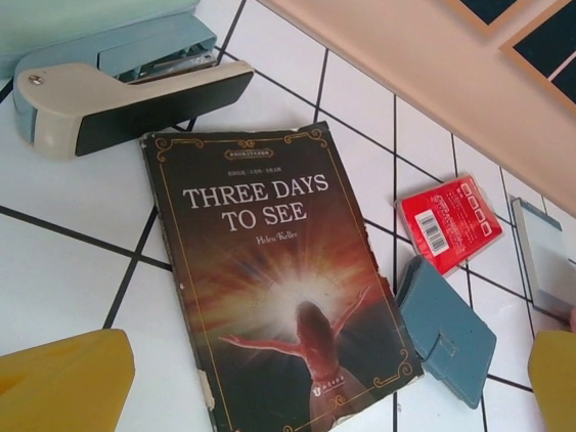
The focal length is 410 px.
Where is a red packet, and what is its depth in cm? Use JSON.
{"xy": [447, 222], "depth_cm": 41.0}
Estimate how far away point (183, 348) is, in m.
0.225
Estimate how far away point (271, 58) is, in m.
0.382
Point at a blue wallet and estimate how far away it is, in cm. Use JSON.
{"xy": [445, 328], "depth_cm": 32.7}
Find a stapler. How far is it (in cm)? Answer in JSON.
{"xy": [123, 97], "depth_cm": 22.6}
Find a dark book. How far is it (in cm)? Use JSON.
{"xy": [276, 282], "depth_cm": 26.4}
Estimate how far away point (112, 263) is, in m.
0.223
